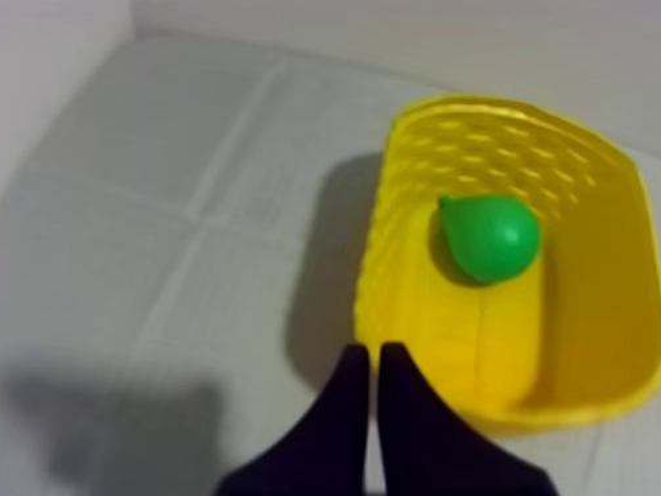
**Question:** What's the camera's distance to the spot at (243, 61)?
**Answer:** approx. 53.1 centimetres

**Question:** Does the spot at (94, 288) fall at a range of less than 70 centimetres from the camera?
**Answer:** yes

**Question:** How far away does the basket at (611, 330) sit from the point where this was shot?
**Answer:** approx. 29.9 centimetres

